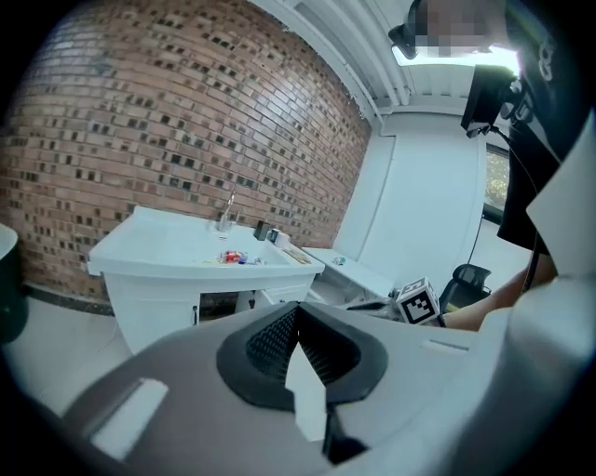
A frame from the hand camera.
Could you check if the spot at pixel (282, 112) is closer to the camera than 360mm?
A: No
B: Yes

A: No

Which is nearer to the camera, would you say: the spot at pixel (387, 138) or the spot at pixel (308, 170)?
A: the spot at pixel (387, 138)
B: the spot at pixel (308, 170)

B: the spot at pixel (308, 170)

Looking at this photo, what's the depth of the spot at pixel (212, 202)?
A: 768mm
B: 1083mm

A: 768mm

